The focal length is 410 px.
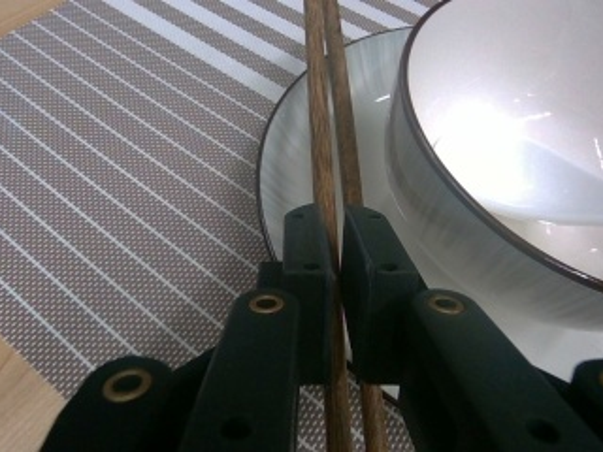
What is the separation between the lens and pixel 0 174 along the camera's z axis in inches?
6.89

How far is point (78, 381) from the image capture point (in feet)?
0.45

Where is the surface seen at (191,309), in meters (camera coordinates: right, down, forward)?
(-0.041, 0.031, 0.152)

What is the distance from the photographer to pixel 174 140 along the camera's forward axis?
19.0 cm

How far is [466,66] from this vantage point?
14.4cm

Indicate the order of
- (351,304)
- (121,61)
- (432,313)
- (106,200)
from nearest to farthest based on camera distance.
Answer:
(432,313) < (351,304) < (106,200) < (121,61)

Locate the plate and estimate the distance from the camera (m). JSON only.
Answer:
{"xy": [287, 161], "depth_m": 0.160}

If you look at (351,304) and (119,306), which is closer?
(351,304)

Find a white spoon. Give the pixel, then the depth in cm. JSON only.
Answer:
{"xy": [554, 189], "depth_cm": 13.8}

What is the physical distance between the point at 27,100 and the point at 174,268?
121 mm

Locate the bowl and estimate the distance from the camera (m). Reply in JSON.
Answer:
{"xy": [498, 104], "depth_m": 0.152}

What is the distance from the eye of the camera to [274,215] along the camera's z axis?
14.0cm

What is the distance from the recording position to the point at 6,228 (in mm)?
163

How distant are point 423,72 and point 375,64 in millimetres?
65

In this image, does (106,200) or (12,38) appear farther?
(12,38)

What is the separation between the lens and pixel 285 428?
0.05m

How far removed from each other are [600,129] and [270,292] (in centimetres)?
13.8

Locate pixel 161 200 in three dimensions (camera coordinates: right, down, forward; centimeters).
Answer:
(-6.0, -1.1, 17.4)

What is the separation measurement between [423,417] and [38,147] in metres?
0.19

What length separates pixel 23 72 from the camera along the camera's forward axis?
205 millimetres
